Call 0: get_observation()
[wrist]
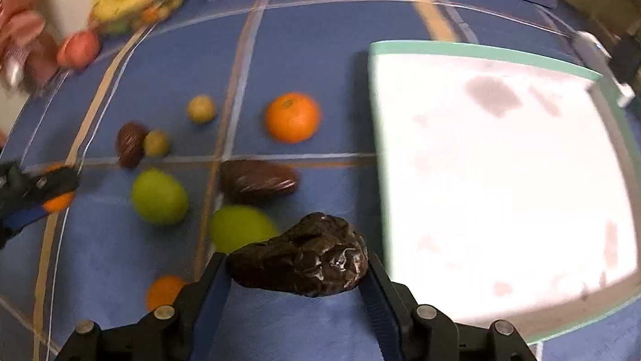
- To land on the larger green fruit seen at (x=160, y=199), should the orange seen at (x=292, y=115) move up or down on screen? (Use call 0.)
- down
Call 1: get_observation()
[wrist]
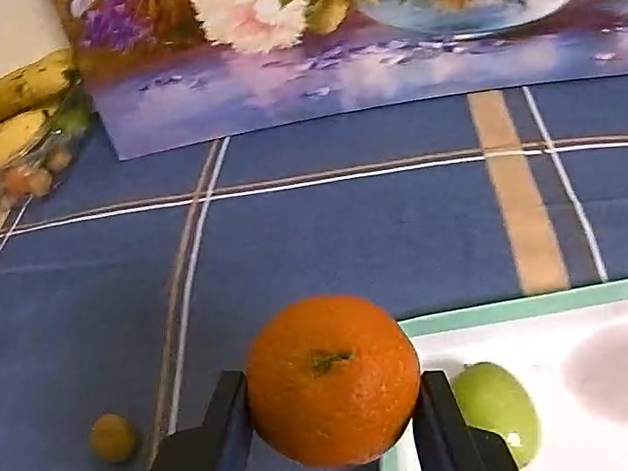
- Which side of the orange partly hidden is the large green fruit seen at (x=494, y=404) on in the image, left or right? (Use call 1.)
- right
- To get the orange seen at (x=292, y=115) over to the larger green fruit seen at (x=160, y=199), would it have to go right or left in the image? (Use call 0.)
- left
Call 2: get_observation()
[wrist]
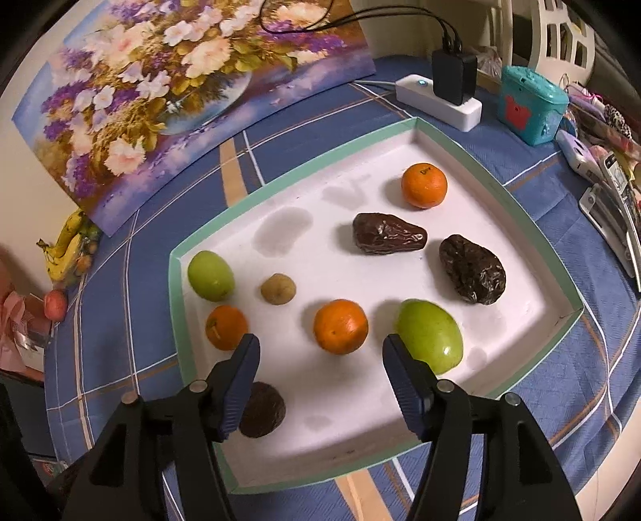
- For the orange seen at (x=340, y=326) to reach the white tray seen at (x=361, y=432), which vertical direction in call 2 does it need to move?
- down
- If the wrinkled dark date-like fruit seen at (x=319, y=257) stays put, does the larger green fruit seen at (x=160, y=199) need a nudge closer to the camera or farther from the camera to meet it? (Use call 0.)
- closer
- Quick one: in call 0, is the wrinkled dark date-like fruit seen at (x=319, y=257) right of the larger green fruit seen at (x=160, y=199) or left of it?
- right
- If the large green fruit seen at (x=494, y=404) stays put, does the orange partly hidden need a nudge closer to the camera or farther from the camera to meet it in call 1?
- farther
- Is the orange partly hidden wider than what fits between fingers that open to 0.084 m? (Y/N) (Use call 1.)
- N
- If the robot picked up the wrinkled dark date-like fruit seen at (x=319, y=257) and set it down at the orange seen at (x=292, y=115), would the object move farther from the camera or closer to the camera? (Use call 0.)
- farther
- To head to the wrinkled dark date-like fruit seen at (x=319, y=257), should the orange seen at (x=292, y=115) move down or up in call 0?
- down
